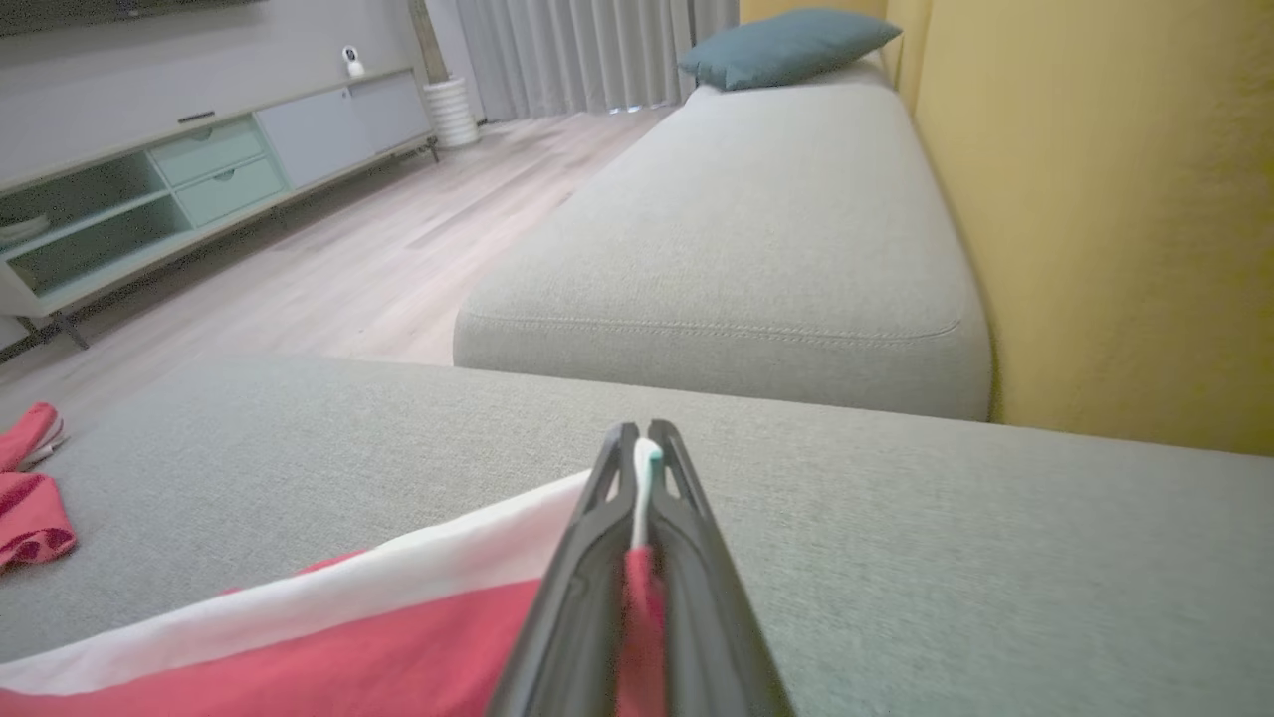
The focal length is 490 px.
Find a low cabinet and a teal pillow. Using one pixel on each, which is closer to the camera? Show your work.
Low cabinet: pixel (198, 170), depth: about 175.0 cm
Teal pillow: pixel (785, 44), depth: about 124.7 cm
Depths: 124.7 < 175.0
Answer: teal pillow
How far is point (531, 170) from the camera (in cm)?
238.6
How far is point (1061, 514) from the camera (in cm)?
21.4
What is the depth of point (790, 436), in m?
0.278
